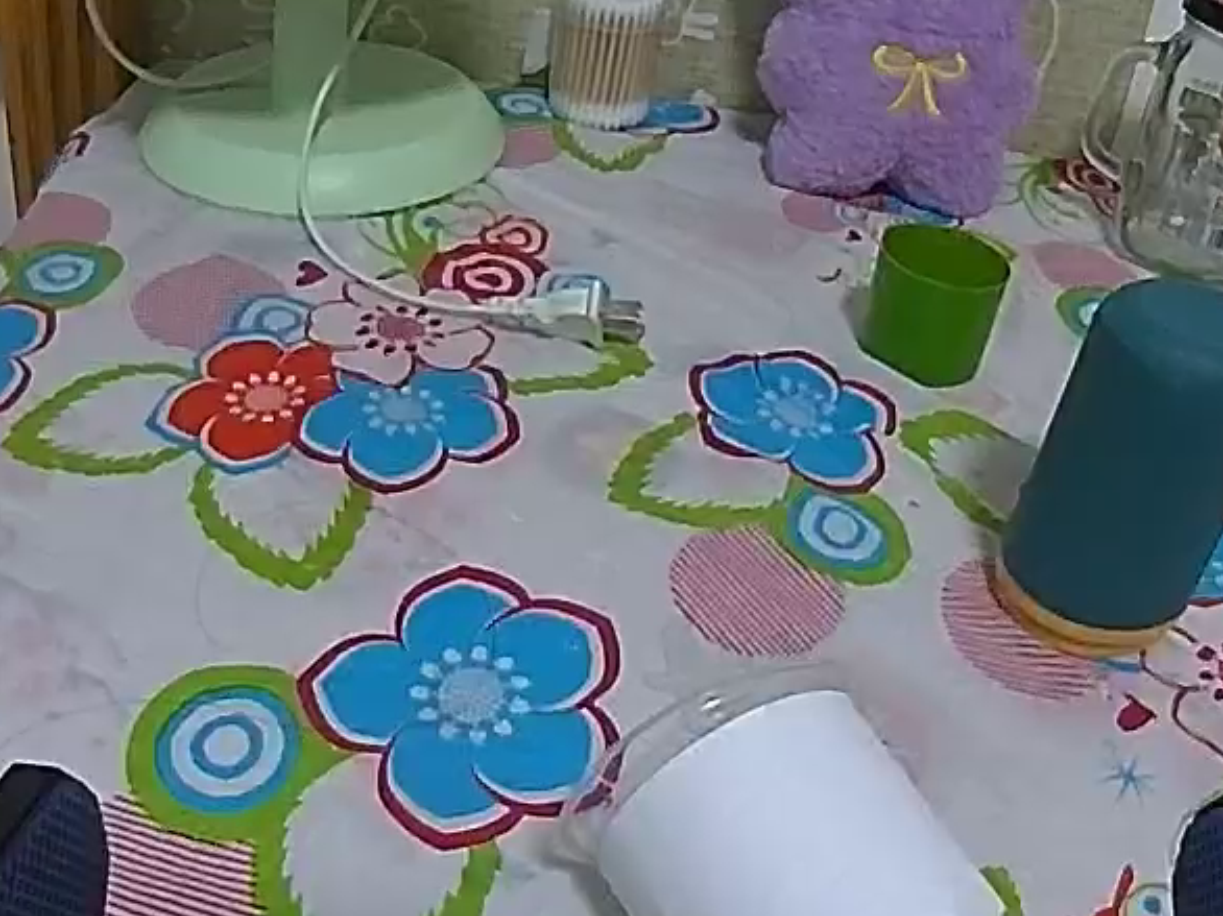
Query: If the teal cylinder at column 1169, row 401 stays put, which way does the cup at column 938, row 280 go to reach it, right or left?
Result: right
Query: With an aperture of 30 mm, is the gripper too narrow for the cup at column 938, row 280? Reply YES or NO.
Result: YES.
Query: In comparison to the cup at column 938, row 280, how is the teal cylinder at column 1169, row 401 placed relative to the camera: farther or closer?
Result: closer
